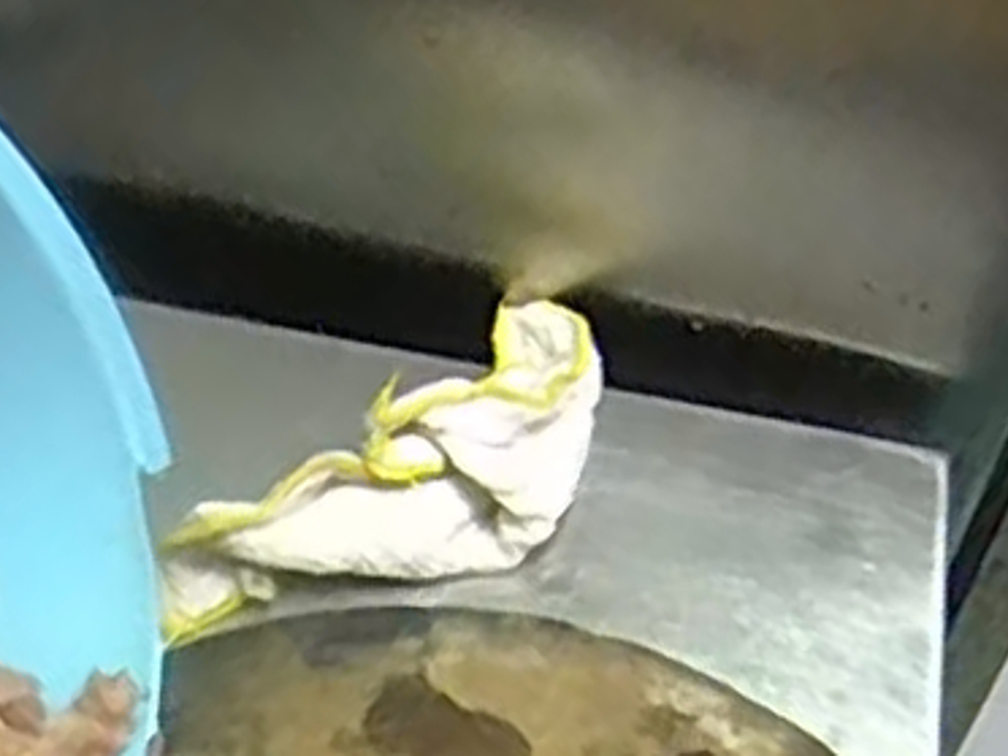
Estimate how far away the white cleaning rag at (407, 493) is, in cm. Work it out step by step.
Endpoints: (170, 645), (600, 361)
True size ~ 20.6 cm
Size in the image = sqrt((600 - 170)**2 + (645 - 361)**2) = 515 px
Focal length ~ 1620 px
Distance from the camera = focal length * true size / size in the image = 1620 * 20.6 / 515 = 64.8 cm
